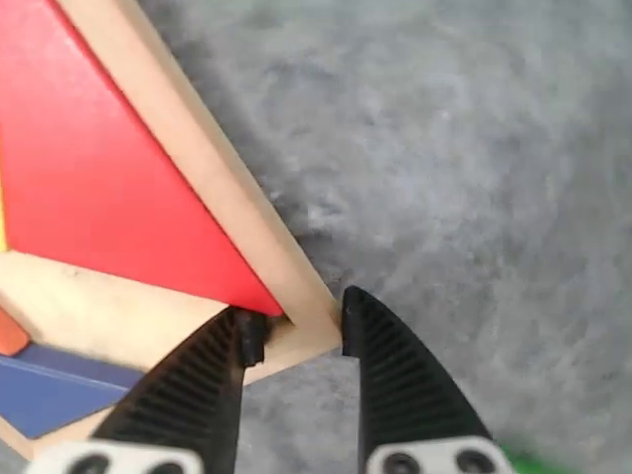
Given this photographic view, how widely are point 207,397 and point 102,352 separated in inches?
2.58

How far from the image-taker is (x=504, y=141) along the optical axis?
0.100 metres

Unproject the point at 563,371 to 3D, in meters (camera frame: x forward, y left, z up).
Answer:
(0.133, -0.073, -0.040)

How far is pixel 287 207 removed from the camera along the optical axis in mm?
113

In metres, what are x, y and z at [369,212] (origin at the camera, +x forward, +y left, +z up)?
(0.112, -0.013, 0.006)

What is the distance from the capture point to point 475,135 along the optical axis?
100 mm

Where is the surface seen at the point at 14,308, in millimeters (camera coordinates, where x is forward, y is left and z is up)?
(132, 86, -20)

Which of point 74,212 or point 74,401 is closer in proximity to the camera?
point 74,212

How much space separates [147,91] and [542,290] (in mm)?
106

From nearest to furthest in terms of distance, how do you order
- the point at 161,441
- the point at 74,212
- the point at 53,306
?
the point at 161,441 < the point at 74,212 < the point at 53,306

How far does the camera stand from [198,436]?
8.1 cm

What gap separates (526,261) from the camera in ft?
0.377

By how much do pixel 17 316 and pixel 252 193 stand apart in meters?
0.087

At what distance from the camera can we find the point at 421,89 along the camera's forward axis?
9.6 cm

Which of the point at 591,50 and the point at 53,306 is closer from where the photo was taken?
the point at 591,50

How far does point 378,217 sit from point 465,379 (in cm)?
6.2

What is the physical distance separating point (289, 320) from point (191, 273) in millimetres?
27

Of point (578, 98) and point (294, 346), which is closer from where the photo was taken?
point (578, 98)

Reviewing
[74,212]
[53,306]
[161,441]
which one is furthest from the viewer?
[53,306]

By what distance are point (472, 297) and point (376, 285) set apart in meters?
0.026

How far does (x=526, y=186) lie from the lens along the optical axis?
10.5 cm

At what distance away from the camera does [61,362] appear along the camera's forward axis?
0.447 ft

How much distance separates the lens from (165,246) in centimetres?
10.9
